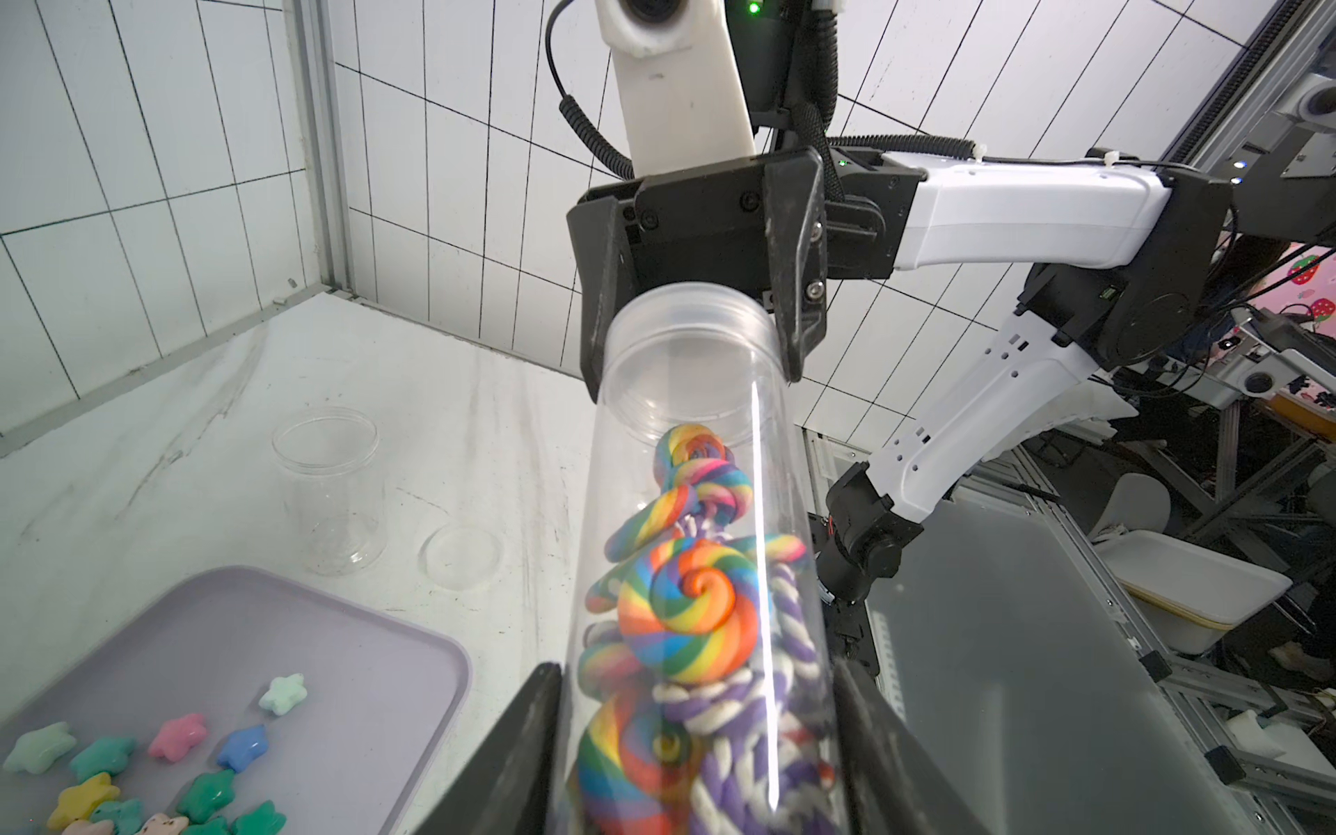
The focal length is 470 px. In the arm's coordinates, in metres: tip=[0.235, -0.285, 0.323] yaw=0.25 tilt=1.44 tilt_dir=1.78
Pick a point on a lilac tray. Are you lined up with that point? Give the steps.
Lilac tray: pixel (239, 627)
Spot straight below the gripper: (692, 685)
Gap right in the image ≈ -0.250 m
Gap up in the image ≈ 0.148 m
Image right, in the arm's axes = (cos(yaw), sin(yaw)) = (cos(0.25), sin(0.25)) = (0.969, 0.247)
Image up, in the arm's axes = (-sin(yaw), cos(yaw)) = (-0.247, 0.969)
Move = gap right · image right + gap up · image up = -0.250 · (0.969, 0.247) + 0.148 · (-0.247, 0.969) = (-0.279, 0.082) m
Target = tip + move = (0.235, -0.285) + (-0.279, 0.082) = (-0.044, -0.203) m
Distance to move = √((-0.279)² + 0.082²) = 0.291 m
Lined up (within 0.02 m)? 0.291 ≥ 0.02, so no
